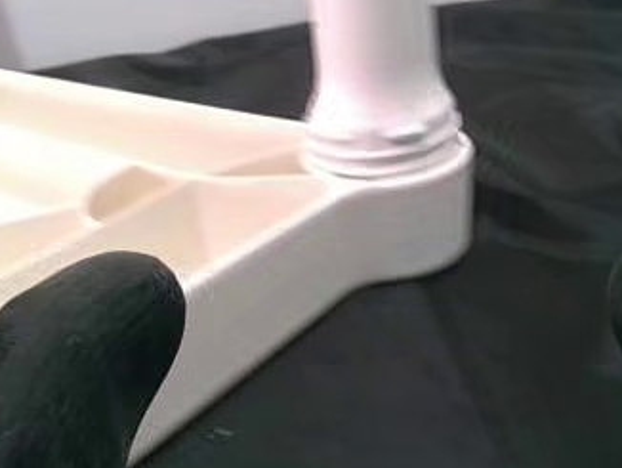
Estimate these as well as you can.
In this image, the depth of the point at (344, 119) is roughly 21.9 centimetres.
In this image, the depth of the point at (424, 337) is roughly 21.0 centimetres.
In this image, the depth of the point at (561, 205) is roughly 27.1 centimetres.
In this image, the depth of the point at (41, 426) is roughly 6.6 centimetres.
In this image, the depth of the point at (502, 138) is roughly 32.6 centimetres.
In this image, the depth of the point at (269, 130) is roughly 26.0 centimetres.
